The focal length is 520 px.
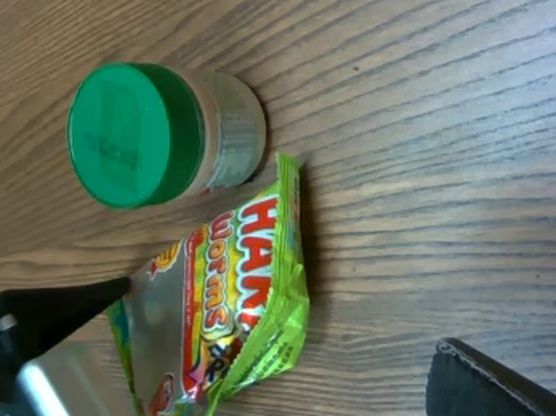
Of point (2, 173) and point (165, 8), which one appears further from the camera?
point (2, 173)

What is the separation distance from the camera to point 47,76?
14.24 inches

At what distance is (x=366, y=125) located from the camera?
0.257m

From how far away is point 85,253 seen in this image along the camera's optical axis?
0.366 metres

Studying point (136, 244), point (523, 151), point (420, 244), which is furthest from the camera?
point (136, 244)

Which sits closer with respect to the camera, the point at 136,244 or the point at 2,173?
the point at 136,244

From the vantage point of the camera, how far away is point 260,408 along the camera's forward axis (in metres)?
0.311

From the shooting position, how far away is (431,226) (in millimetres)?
250

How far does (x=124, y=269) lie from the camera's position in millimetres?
350

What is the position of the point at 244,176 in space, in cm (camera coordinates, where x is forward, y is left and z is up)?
(27.6, 1.8, 1.7)

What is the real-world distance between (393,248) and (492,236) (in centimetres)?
4.3

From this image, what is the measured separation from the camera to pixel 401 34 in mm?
243

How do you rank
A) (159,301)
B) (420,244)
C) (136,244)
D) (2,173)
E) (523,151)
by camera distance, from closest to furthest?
(523,151), (420,244), (159,301), (136,244), (2,173)

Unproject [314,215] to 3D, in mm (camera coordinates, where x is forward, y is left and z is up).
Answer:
(276, -18, -3)

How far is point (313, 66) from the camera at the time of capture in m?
0.265

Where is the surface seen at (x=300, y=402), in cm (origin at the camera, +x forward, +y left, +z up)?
(29.7, -1.1, -10.7)

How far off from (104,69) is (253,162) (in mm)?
92

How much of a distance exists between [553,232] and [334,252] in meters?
0.095

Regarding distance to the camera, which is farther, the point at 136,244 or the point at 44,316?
the point at 136,244

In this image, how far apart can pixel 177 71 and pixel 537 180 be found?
0.520 ft

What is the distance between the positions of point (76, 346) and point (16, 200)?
0.250 meters

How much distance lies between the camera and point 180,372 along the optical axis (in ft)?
0.788

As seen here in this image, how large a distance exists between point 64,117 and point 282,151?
0.589 ft
